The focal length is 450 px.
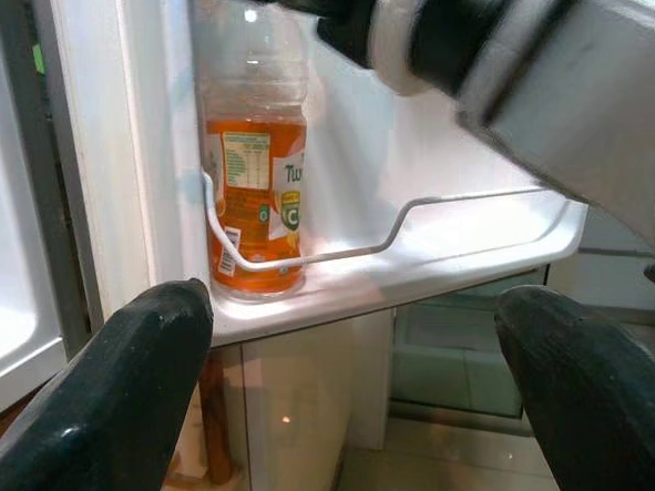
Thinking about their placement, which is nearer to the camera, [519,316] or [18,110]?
[519,316]

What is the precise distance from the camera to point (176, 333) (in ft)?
0.253

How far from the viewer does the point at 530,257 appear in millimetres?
343

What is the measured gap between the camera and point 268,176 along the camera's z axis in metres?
0.239

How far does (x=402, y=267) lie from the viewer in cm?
31.4

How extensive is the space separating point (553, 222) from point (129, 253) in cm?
32.5

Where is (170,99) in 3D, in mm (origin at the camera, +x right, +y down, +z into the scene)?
(-76, -71, 219)

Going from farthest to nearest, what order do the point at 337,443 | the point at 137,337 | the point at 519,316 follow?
the point at 337,443
the point at 519,316
the point at 137,337

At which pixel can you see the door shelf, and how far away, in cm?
(428, 265), 31.8 cm

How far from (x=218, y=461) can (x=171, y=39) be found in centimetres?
39.8

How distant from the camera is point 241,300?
0.253m

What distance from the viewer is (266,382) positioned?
0.456 m

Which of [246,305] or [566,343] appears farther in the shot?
[246,305]

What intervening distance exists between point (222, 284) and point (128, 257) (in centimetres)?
5.4

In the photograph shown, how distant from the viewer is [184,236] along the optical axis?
23.2 cm

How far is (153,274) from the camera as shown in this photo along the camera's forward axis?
24.3cm

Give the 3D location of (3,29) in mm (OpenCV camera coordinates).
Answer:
(-161, -107, 222)

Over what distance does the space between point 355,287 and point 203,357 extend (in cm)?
20.2
